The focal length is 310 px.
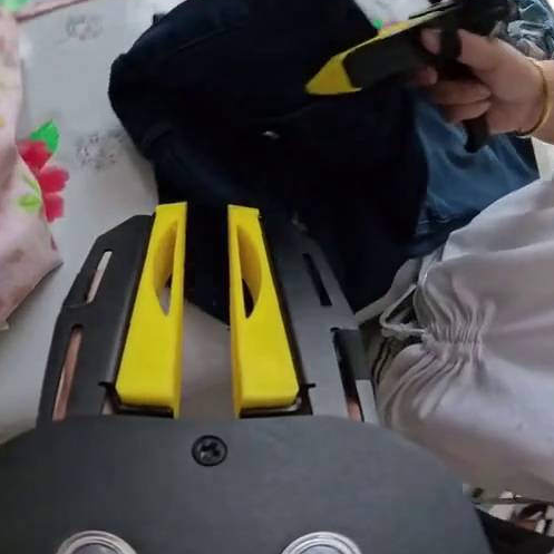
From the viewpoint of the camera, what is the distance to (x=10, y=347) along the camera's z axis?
192 millimetres

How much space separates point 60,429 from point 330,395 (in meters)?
0.06

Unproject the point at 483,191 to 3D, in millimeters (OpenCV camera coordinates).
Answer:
(462, -160, 603)

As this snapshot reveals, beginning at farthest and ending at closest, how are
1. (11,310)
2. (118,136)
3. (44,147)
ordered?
(118,136), (44,147), (11,310)

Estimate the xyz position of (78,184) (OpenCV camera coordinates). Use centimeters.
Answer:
(-17.8, -7.8, 23.5)

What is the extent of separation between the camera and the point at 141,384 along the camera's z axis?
0.215 feet

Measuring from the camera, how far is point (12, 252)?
164mm

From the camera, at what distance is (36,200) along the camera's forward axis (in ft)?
0.60

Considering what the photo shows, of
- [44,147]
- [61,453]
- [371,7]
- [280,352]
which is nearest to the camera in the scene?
[61,453]

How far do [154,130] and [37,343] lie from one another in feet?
0.67

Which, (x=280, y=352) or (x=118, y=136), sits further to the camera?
(x=118, y=136)

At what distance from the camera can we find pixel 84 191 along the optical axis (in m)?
0.24

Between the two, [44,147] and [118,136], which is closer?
[44,147]

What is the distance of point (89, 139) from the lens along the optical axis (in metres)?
0.24

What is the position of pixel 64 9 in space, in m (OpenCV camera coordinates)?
(-0.248, -0.313, 0.220)

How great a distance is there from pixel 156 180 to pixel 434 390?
0.36m

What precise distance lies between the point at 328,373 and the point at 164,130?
0.23 meters

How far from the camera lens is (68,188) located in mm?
230

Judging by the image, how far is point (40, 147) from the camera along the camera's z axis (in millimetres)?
217

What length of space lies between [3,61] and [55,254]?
0.628 ft

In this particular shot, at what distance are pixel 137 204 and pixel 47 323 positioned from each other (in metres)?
0.13

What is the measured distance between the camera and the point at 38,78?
21.2 centimetres

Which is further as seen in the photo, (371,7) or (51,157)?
(371,7)
